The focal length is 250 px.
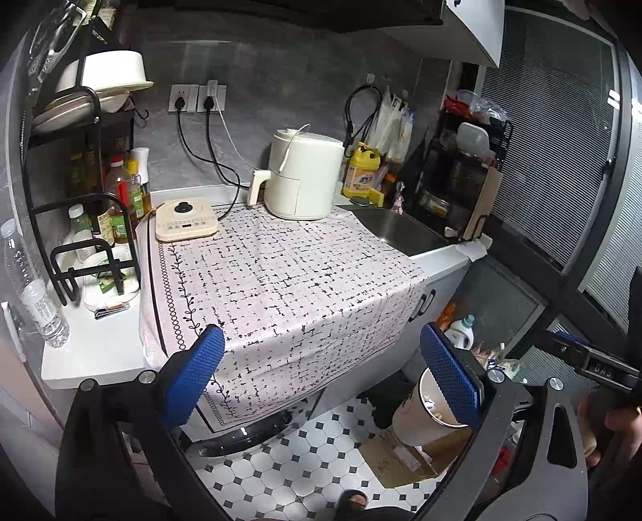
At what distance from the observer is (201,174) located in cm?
69.9

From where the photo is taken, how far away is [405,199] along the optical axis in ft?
3.348

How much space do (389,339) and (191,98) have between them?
0.933 metres

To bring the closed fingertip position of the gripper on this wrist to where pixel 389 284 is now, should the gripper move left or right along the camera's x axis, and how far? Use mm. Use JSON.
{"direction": "right", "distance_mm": 160}

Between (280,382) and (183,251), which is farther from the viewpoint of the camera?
(183,251)

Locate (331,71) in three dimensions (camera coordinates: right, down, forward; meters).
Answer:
(0.039, -0.669, 0.706)

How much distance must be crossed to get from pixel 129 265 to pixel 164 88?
51.6 cm

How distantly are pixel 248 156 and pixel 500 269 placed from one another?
1.129m

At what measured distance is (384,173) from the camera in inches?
42.55

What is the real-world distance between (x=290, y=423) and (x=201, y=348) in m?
0.786

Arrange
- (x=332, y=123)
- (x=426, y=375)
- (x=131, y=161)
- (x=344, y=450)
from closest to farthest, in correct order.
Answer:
(x=131, y=161) → (x=426, y=375) → (x=332, y=123) → (x=344, y=450)

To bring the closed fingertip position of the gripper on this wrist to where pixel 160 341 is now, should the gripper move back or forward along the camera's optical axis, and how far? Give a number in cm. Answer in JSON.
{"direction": "forward", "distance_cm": 18.0}

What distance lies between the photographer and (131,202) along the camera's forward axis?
46.2cm

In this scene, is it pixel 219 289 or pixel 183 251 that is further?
pixel 183 251

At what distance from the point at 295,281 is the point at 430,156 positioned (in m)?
0.886

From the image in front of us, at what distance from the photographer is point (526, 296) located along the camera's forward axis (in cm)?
79.5

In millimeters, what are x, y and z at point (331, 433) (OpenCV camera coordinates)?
(51, 873, 994)

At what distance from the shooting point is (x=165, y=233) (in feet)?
1.655

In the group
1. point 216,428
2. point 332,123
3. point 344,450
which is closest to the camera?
point 216,428

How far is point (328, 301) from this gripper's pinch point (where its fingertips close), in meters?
0.351

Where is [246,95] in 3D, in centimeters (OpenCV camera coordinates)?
(-23.1, -50.1, 62.6)

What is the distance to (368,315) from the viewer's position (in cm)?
52.5

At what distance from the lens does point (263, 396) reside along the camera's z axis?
0.432m

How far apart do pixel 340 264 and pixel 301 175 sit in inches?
10.46

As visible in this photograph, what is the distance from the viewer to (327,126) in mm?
844

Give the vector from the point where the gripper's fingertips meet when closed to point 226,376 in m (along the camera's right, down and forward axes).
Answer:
(-0.160, 0.169, 0.231)

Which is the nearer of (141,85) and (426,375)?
(141,85)
